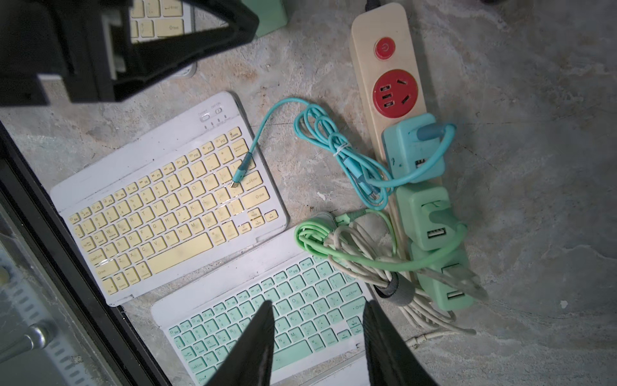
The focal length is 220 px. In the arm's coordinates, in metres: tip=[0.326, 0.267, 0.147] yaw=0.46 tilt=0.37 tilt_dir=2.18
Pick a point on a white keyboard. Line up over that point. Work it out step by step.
White keyboard: pixel (157, 216)
Where the gripper would land: (320, 247)
Error right in the picture ≈ -0.189 m
Error up in the picture ≈ 0.006 m
Picture right, in the arm's axes = (cos(yaw), sin(yaw)) = (cos(0.46), sin(0.46)) = (0.896, 0.444)
Picture up, in the arm's axes = (-sin(yaw), cos(yaw)) = (-0.444, 0.896)
Move = error right × picture right + error up × picture up = -0.189 × (0.896, 0.444) + 0.006 × (-0.444, 0.896) = (-0.172, -0.079) m
Goal = tip + move = (0.326, 0.267) + (-0.172, -0.079) = (0.154, 0.188) m
Distance to move = √((-0.172)² + (-0.079)²) = 0.189 m
Lined up to begin with (within 0.02 m)? 0.189 ≥ 0.02, so no
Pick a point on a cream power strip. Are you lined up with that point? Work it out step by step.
Cream power strip: pixel (380, 41)
Where the gripper would land: (320, 247)
Error right in the picture ≈ 0.049 m
Error up in the picture ≈ 0.159 m
Picture right, in the arm's axes = (cos(yaw), sin(yaw)) = (cos(0.46), sin(0.46)) = (0.896, 0.444)
Picture up, in the arm's axes = (-sin(yaw), cos(yaw)) = (-0.444, 0.896)
Move = error right × picture right + error up × picture up = 0.049 × (0.896, 0.444) + 0.159 × (-0.444, 0.896) = (-0.027, 0.164) m
Goal = tip + move = (0.326, 0.267) + (-0.027, 0.164) = (0.299, 0.431) m
Distance to move = √((-0.027)² + 0.164²) = 0.166 m
Lined up (within 0.02 m)? 0.166 ≥ 0.02, so no
